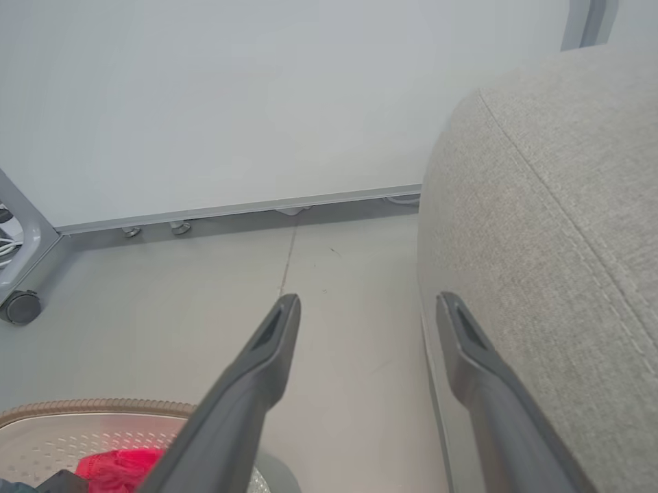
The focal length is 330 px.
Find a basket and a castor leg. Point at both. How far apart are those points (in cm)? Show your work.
Basket: at (61, 418), depth ≈ 31.0 cm
Castor leg: at (17, 305), depth ≈ 57.4 cm
Gap in the image plane ≈ 33.8 cm
Depth gap = 57.4 - 31.0 = 26.4 cm
Straight-line distance = √(gap in the image plane² + depth gap²) = √(33.8² + 26.4²) = 42.9 cm
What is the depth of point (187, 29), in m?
0.44
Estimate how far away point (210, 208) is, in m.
0.65
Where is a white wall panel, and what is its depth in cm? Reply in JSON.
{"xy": [233, 102], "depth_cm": 51.1}
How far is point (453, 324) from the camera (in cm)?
9.0
